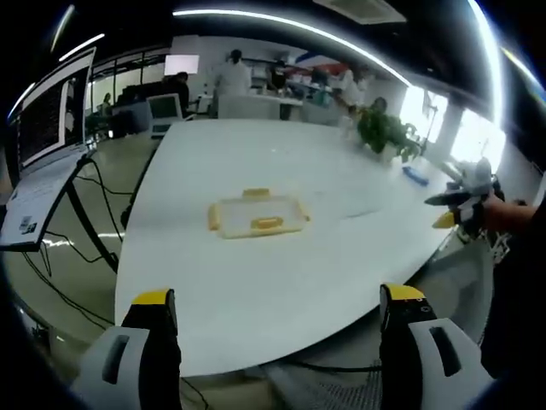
Input: Quick one: depth of the spot at (159, 91) in inches?
Output: 59.6 inches.
Input: Is the distance from the camera to the spot at (306, 345) smaller than the distance from the camera to the spot at (198, 100)? Write 1 for yes and 0 for no.
Output: 1
Input: What's the camera's distance to the spot at (409, 108) in inches?
Output: 158.9 inches.
Input: What is the distance between the camera and the spot at (252, 320) in inches?
Output: 8.2 inches.
Input: Estimate the distance from the camera to the spot at (231, 268). [inches]
Output: 10.6 inches.
Input: Distance from the spot at (159, 91) to the spot at (409, 108) in inches?
Output: 253.5 inches.
Input: Can you tell how far the spot at (374, 225) is from the camera in inches?
Output: 16.1 inches.
Input: What's the as-the-crow-flies distance from the spot at (306, 345) to the spot at (231, 268) in inches?
Output: 6.4 inches.
